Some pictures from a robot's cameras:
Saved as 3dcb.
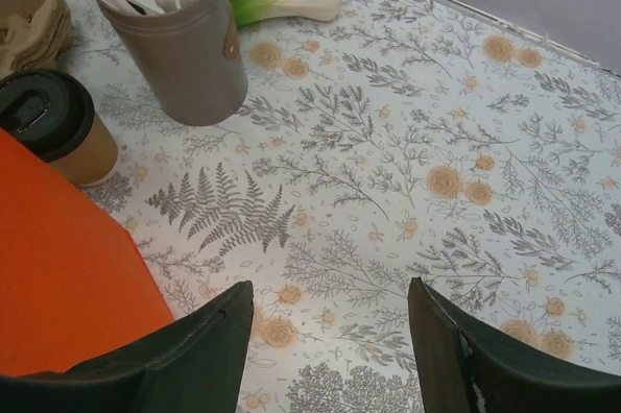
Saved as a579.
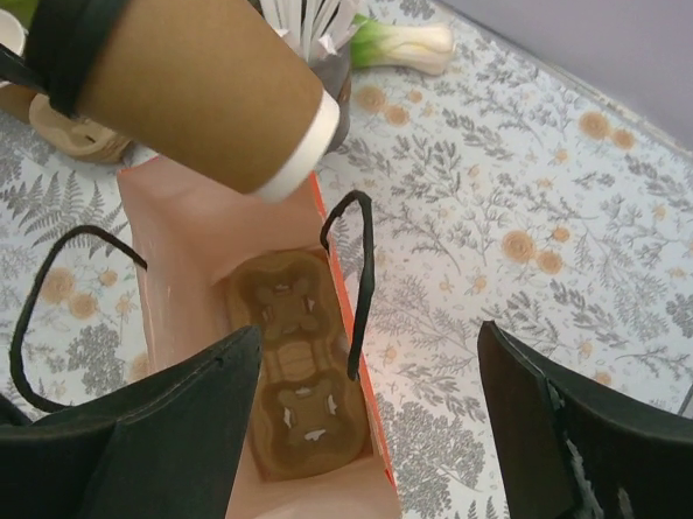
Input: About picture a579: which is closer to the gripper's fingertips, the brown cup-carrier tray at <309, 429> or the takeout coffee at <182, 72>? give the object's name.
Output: the takeout coffee
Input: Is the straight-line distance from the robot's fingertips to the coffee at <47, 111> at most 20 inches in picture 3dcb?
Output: yes
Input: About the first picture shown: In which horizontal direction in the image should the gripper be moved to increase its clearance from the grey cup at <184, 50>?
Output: right
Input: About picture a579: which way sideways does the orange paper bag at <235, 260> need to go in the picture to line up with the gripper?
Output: right
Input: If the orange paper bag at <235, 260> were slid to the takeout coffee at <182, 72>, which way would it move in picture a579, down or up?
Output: up
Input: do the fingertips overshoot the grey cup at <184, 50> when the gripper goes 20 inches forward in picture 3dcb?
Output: yes
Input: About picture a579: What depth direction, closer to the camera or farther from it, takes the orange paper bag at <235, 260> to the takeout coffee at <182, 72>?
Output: closer
